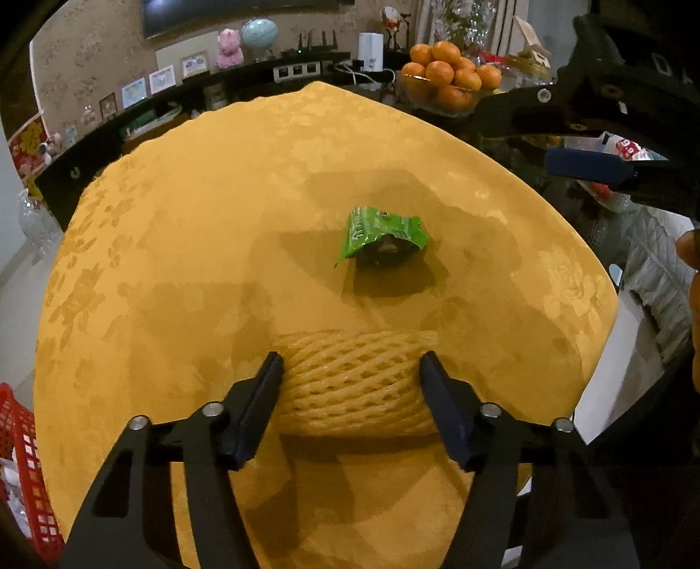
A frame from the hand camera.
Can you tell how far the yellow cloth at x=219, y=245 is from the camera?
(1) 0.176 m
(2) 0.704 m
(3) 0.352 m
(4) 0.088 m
1
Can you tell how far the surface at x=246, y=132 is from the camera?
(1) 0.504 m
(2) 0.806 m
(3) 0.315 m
3
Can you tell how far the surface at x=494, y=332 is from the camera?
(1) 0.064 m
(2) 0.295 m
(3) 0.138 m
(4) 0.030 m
3
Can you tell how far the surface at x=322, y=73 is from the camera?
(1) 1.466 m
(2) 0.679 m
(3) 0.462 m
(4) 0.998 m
4
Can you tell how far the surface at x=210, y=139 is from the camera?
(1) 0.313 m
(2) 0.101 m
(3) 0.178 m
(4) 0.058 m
1
